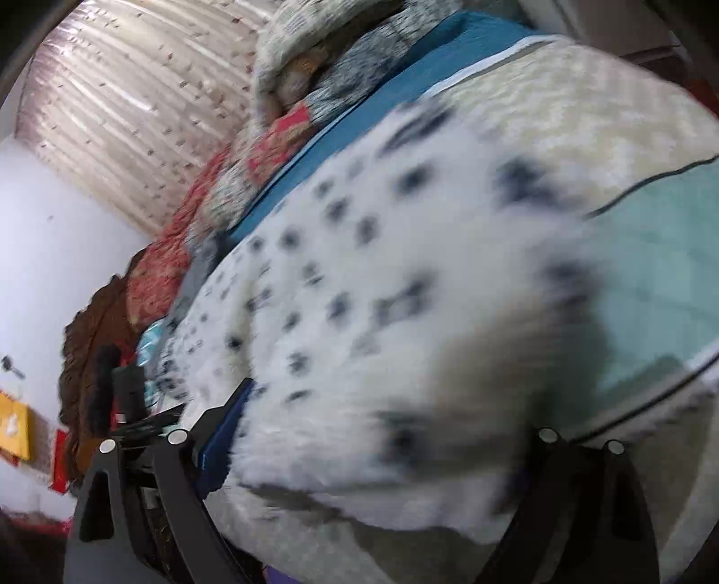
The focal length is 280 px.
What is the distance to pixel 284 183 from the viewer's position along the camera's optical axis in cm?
59.4

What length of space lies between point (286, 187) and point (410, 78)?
1.143 ft

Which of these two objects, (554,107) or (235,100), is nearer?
(554,107)

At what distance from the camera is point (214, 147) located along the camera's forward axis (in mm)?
1085

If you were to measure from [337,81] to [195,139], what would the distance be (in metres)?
1.004

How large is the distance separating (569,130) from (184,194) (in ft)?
5.715

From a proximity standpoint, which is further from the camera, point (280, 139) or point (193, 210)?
point (193, 210)

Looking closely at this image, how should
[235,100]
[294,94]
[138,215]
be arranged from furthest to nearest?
[138,215]
[235,100]
[294,94]

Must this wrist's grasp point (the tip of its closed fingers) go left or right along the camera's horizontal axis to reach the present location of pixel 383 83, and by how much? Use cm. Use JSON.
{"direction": "right", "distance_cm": 4.5}

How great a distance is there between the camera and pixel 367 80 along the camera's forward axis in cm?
46.5

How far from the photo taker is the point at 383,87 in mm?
447

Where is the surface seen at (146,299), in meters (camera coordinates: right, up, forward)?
(-1.055, 0.040, 1.048)

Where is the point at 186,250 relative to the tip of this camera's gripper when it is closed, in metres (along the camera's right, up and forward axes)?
(-0.674, 0.257, 0.758)

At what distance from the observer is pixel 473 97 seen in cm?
19.9

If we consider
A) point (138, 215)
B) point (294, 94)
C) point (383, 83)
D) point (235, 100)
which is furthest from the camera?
point (138, 215)

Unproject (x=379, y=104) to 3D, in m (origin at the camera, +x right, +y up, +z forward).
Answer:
(0.032, 0.367, 0.401)

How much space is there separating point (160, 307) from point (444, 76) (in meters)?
1.336

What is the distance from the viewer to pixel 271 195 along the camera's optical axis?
0.636 meters

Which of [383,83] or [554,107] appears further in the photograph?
[383,83]

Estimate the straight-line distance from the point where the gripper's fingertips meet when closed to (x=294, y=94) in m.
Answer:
0.758

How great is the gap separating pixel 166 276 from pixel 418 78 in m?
1.186

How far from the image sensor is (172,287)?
96.3cm

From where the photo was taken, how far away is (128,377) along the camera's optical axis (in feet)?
0.917

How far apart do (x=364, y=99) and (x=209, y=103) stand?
3.201ft

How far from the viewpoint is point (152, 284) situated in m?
1.047

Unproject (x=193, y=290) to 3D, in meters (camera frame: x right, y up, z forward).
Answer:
(-0.424, 0.044, 0.602)
